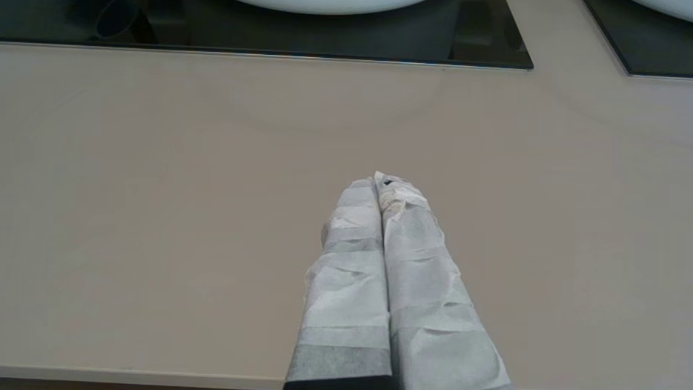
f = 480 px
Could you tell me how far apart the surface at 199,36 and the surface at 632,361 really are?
38.4 cm
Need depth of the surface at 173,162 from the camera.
31.2 cm
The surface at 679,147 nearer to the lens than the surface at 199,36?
yes
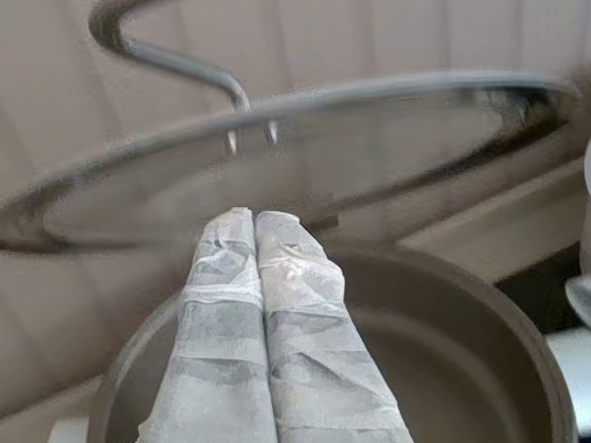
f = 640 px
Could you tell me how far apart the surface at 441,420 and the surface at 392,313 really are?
9.8 cm
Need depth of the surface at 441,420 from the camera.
51.7 cm
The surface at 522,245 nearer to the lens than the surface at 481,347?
no
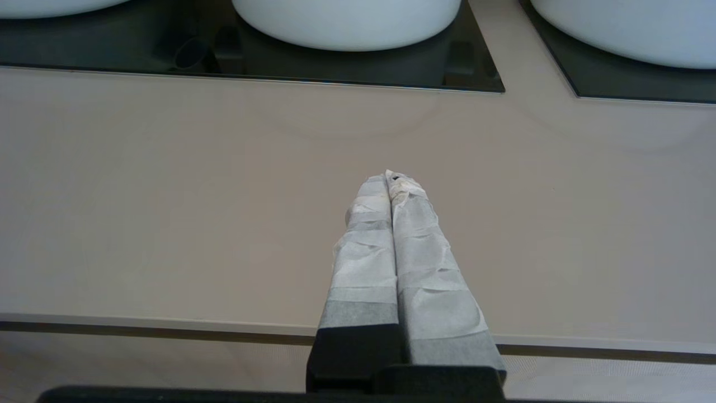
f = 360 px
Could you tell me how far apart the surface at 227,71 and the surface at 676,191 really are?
45.0 cm
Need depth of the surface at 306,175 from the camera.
30.6 cm
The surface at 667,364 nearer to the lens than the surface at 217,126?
yes
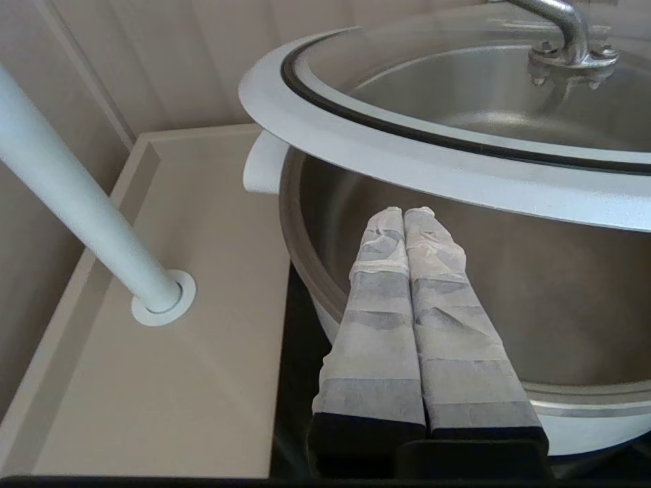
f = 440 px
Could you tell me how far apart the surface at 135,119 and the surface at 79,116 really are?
6.4 cm
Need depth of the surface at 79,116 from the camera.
48.0 cm
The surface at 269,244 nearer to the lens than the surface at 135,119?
yes
